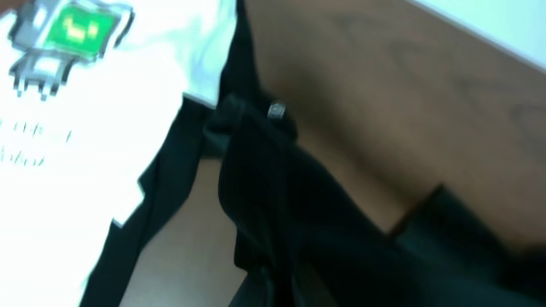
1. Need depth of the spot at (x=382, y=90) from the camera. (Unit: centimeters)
About 41.3 centimeters
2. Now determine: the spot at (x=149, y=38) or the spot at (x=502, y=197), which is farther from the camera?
The spot at (x=502, y=197)
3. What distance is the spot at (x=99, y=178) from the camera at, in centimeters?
About 30.3 centimeters
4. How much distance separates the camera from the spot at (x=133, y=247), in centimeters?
About 30.2 centimeters
